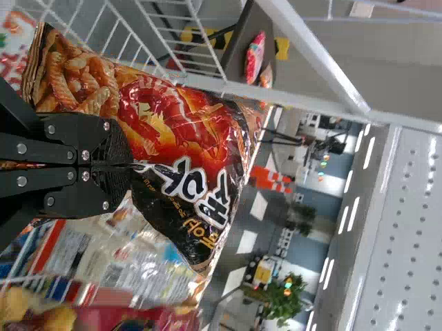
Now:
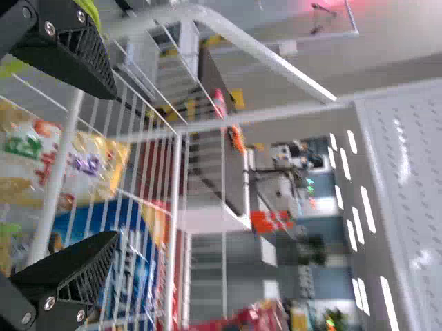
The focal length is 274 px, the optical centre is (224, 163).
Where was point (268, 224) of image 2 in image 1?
[268, 182]
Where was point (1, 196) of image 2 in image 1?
out of view
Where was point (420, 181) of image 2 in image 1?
[415, 255]
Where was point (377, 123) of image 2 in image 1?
[402, 163]
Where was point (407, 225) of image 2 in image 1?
[372, 298]
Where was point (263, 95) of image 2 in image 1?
hidden
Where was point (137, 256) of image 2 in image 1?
hidden
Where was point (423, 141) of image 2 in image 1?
out of view
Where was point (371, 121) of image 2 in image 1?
[396, 159]
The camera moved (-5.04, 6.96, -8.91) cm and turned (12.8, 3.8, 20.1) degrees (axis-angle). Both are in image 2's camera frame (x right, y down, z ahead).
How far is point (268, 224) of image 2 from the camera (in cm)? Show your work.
Same point in image 1: (268, 182)
Lens distortion: small
Without the rotation = (268, 182) rotated by (-12.8, -3.8, -20.1) degrees = (266, 230)
Shift in y = 230 − 224 = 6 px, too small to triangulate
Estimated depth ≈ 509.3 cm
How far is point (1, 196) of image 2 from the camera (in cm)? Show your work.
Same point in image 1: out of view, so can't triangulate
Estimated depth ≈ 45.3 cm
